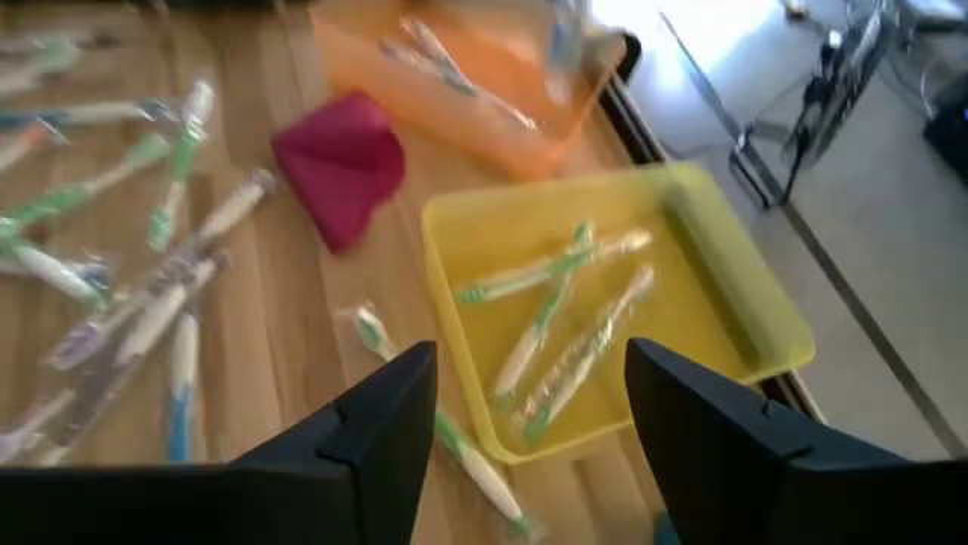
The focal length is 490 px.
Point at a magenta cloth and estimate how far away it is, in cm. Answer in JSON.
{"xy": [338, 152], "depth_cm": 40.6}
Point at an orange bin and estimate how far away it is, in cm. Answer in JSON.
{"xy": [492, 32], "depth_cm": 54.5}
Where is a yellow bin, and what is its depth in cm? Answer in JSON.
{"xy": [717, 312], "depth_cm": 42.5}
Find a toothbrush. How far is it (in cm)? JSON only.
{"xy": [200, 103], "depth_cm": 41.8}
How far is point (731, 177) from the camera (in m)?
1.838
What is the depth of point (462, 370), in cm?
33.2
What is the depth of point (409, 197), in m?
0.422
